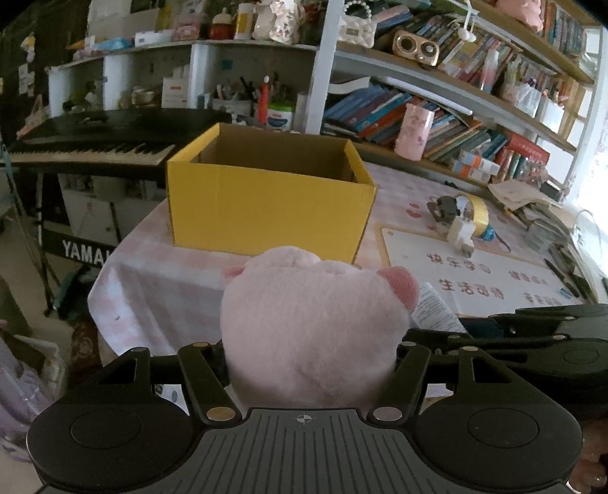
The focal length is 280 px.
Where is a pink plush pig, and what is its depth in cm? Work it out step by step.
Position in the image: (313, 331)
Endpoints: (220, 325), (405, 333)
Size in pixels = √((405 − 220)² + (333 − 325)²) = 185 px
Actual size ≈ 7.1 cm
Depth = focal length × actual size ÷ size in pixels = 280 × 7.1 ÷ 185 = 10.7 cm
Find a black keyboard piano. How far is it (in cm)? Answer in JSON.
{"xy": [117, 143], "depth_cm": 57.0}
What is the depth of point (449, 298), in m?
0.341
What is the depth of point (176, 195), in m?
0.285
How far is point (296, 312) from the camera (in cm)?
10.1
